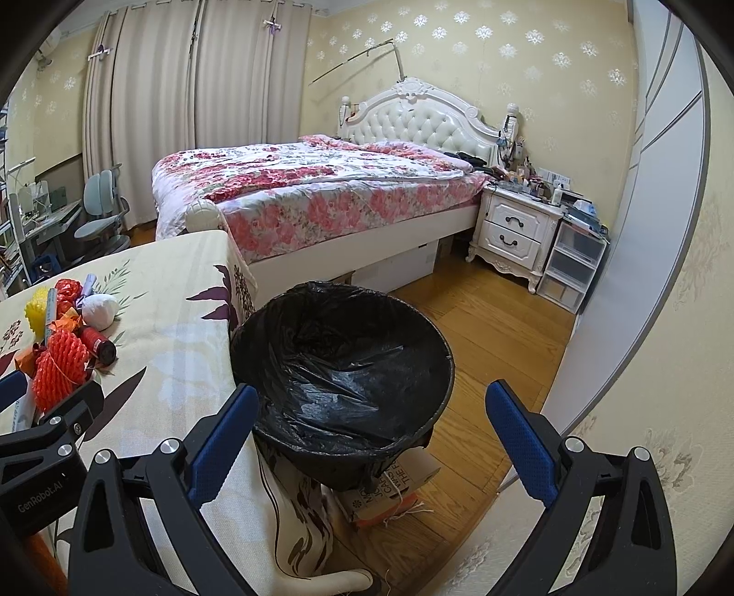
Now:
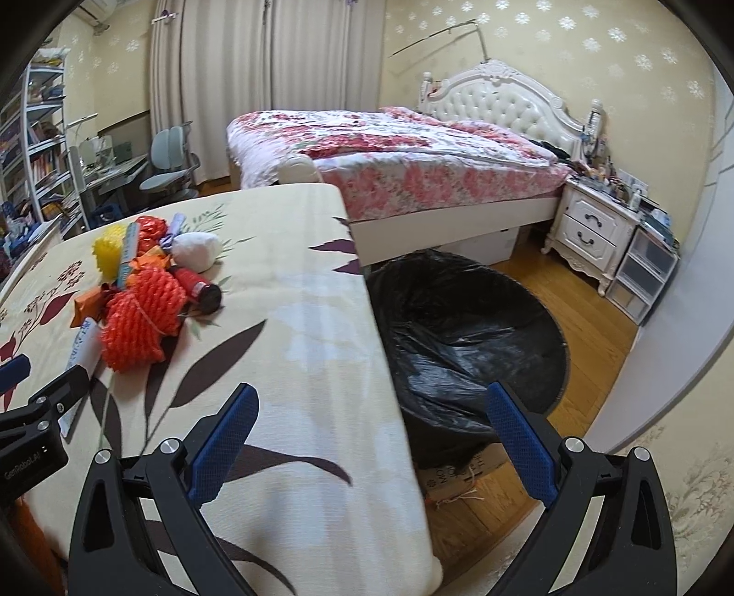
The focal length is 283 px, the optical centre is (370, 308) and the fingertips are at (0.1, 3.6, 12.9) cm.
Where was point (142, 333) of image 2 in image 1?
[59, 383]
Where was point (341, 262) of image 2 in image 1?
[210, 309]
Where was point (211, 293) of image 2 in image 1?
[106, 348]
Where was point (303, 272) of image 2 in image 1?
[178, 322]
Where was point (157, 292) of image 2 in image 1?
[65, 350]
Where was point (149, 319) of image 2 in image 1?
[62, 372]
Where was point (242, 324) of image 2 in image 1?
[130, 372]
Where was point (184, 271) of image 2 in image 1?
[89, 330]
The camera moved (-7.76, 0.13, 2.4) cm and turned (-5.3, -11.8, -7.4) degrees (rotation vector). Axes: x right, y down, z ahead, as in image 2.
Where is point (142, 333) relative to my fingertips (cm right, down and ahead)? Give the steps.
In image 1: (59, 383)
Lens distortion: too large to triangulate
Depth by eye ≈ 13.5 cm
Right of the camera ≈ -14.4 cm
Down from the camera ≈ 1.6 cm
From the fingertips = (right, down, depth) - fingertips = (-14.4, 1.6, 13.5) - (0.1, 3.6, 12.9) = (-14.5, -2.0, 0.6) cm
Between the fingers? no
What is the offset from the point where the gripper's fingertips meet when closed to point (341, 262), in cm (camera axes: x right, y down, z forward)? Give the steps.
In image 1: (210, 309)
Lens distortion: too large to triangulate
Depth by eye ≈ 25.5 cm
Right of the camera = (x - centre x) * depth / focal length = (341 - 370) * 25.5 / 283 = -2.6 cm
Down from the camera = (y - centre y) * depth / focal length = (262 - 308) * 25.5 / 283 = -4.1 cm
From the fingertips = (right, down, depth) - fingertips = (-2.6, -4.1, 25.5) - (0.1, 3.6, 12.9) = (-2.7, -7.7, 12.6) cm
Between the fingers? no
